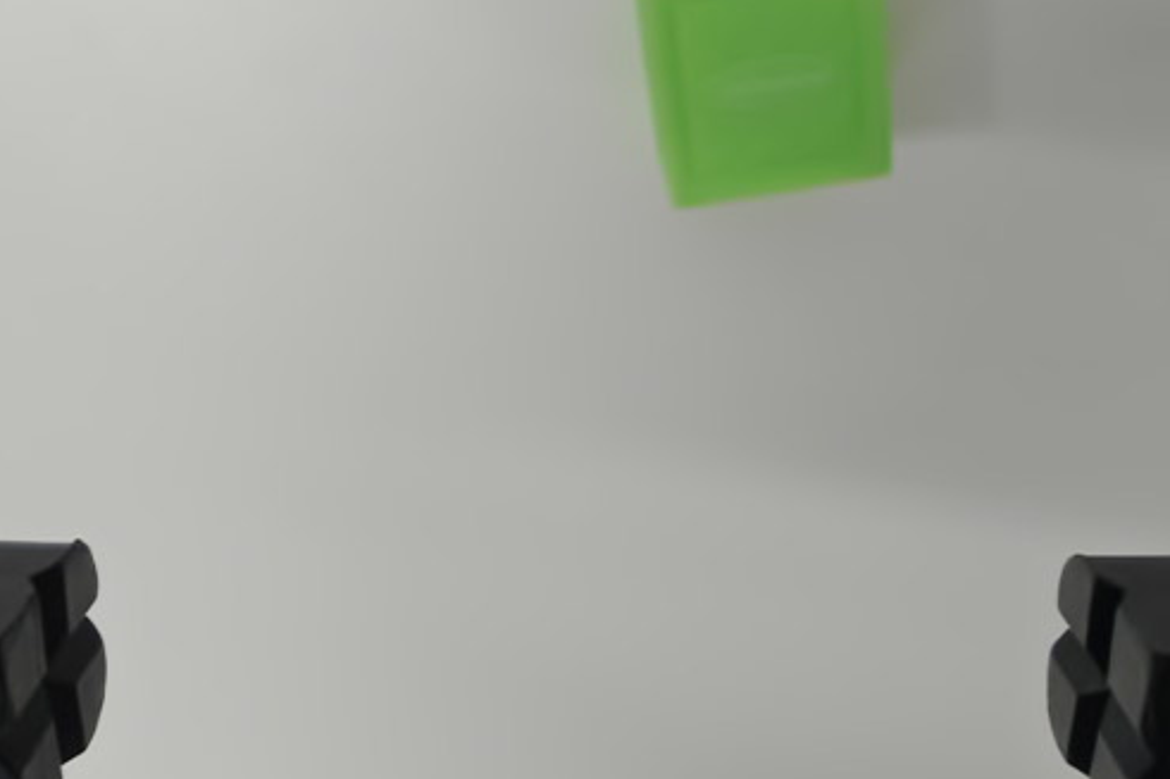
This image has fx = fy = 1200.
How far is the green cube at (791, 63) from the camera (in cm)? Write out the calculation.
True size ≈ 5.5 cm
Opposite edges: (652, 86), (885, 49)
Size in the image = √((885 − 652)² + (86 − 49)²) = 236 px
Depth = focal length × true size ÷ size in the image = 1200 × 5.5 ÷ 236 = 28.0 cm
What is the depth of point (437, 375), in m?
0.36
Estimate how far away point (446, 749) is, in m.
0.40
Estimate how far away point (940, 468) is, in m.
0.37
